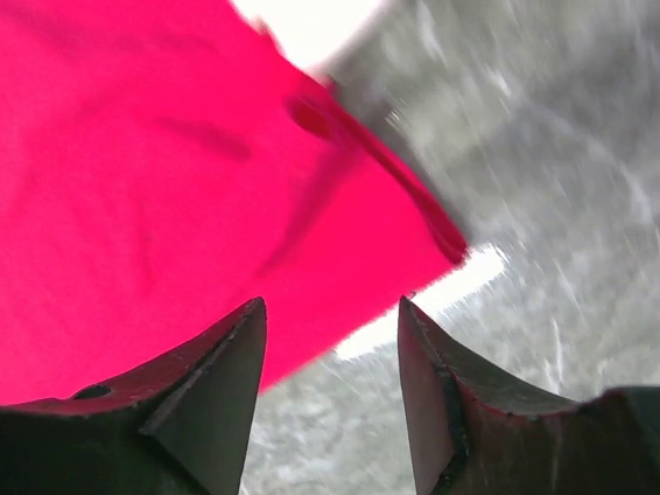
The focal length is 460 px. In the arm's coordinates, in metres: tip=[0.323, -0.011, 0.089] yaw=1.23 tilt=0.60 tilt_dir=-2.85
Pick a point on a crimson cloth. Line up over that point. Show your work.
Crimson cloth: at (162, 175)
Spot straight below the gripper: (395, 237)
Error right in the image ≈ -0.131 m
Error up in the image ≈ 0.018 m
Image right, in the arm's axes = (cos(yaw), sin(yaw)) = (cos(1.23), sin(1.23)) = (0.334, 0.942)
Image up, in the arm's axes = (-sin(yaw), cos(yaw)) = (-0.942, 0.334)
Move = error right × image right + error up × image up = -0.131 × (0.334, 0.942) + 0.018 × (-0.942, 0.334) = (-0.061, -0.117) m
Goal = tip + move = (0.323, -0.011) + (-0.061, -0.117) = (0.262, -0.128) m
Length of the move = √((-0.061)² + (-0.117)²) = 0.132 m
Lined up to begin with (within 0.02 m)? 0.132 ≥ 0.02, so no
